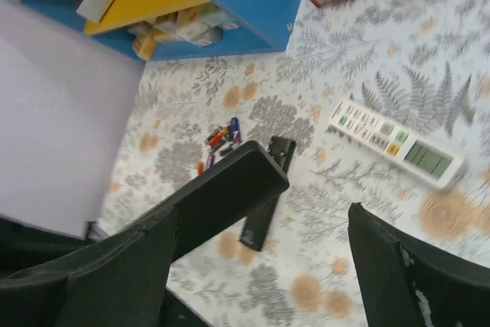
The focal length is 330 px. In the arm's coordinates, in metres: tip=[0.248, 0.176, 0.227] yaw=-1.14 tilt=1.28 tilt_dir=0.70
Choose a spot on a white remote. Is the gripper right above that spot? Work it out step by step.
White remote: pixel (429, 160)
Going straight down, the gripper lands at: (422, 243)
Error right in the image: about 0.023 m
Error up in the image: about 0.071 m
Image right, in the arm's axes = (cos(yaw), sin(yaw)) = (cos(-1.14), sin(-1.14)) = (0.418, -0.909)
Image up, in the arm's axes = (-sin(yaw), cos(yaw)) = (0.909, 0.418)
Move = error right * image right + error up * image up = 0.023 * (0.418, -0.909) + 0.071 * (0.909, 0.418) = (0.074, 0.009) m
New position = tip + move = (0.248, 0.176) + (0.074, 0.009) = (0.322, 0.185) m
Length of the move = sqrt(0.074^2 + 0.009^2) = 0.075 m
Lined up (within 0.02 m)? 0.075 >= 0.02, so no
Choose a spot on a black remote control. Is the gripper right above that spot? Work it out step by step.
Black remote control: pixel (280, 149)
Going straight down, the gripper lands at: (422, 243)
Error right in the image: about -0.154 m
Error up in the image: about 0.128 m
Image right, in the arm's axes = (cos(yaw), sin(yaw)) = (cos(-1.14), sin(-1.14)) = (0.418, -0.909)
Image up, in the arm's axes = (-sin(yaw), cos(yaw)) = (0.909, 0.418)
Move = error right * image right + error up * image up = -0.154 * (0.418, -0.909) + 0.128 * (0.909, 0.418) = (0.052, 0.193) m
New position = tip + move = (0.248, 0.176) + (0.052, 0.193) = (0.300, 0.369) m
Length of the move = sqrt(0.052^2 + 0.193^2) = 0.200 m
Lined up (within 0.02 m)? 0.200 >= 0.02, so no
